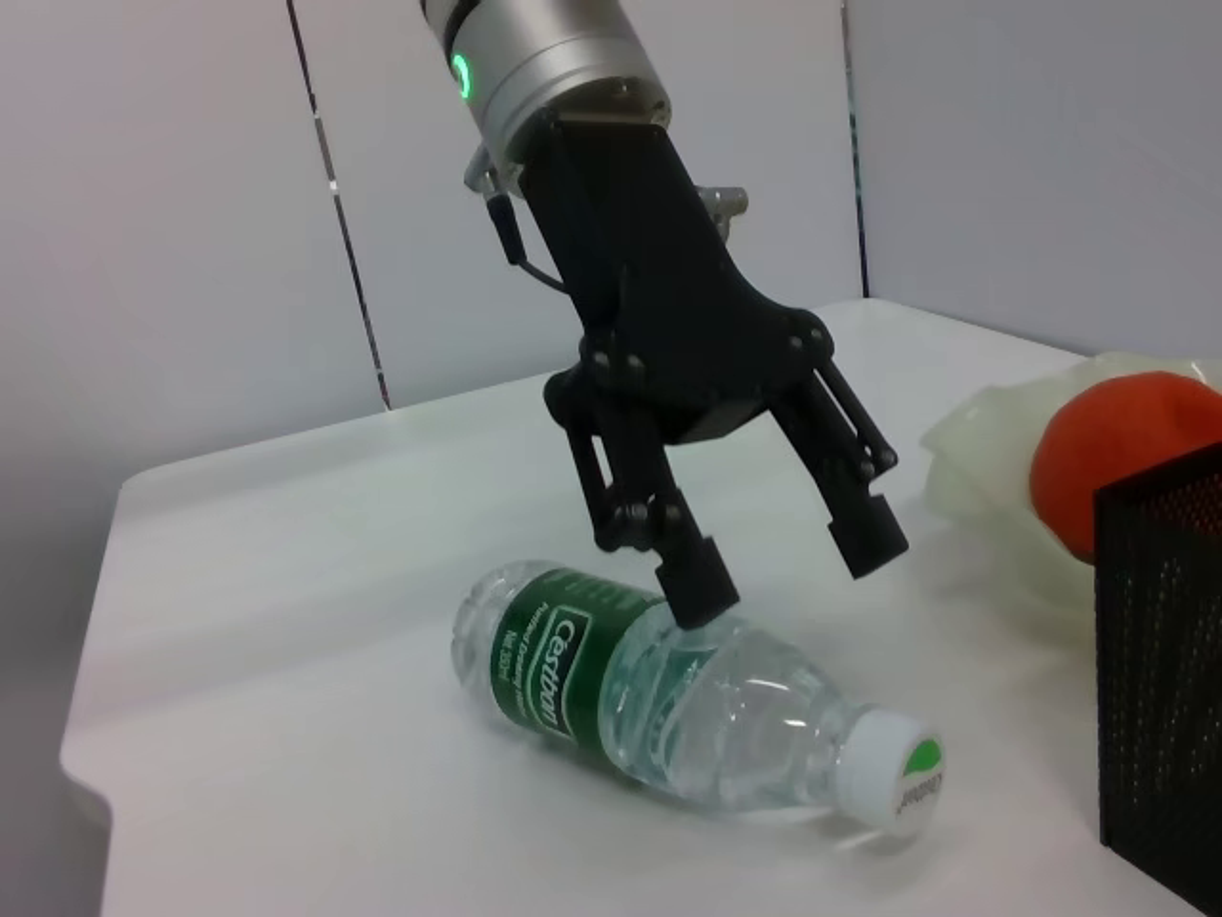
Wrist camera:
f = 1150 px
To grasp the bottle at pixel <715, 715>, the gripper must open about 0.057 meters.
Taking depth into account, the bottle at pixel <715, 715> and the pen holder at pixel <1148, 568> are 0.127 meters apart.
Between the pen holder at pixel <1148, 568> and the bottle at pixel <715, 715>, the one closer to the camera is the pen holder.
